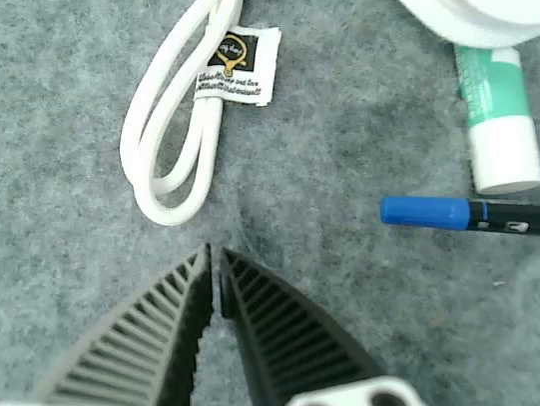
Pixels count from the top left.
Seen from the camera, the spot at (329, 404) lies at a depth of 7.4 centimeters.
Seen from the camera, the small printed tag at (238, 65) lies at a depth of 16.0 centimeters.
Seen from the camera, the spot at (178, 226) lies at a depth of 15.4 centimeters.
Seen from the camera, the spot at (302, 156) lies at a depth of 16.1 centimeters.
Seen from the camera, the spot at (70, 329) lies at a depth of 14.6 centimeters.
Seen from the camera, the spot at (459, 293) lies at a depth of 15.4 centimeters.
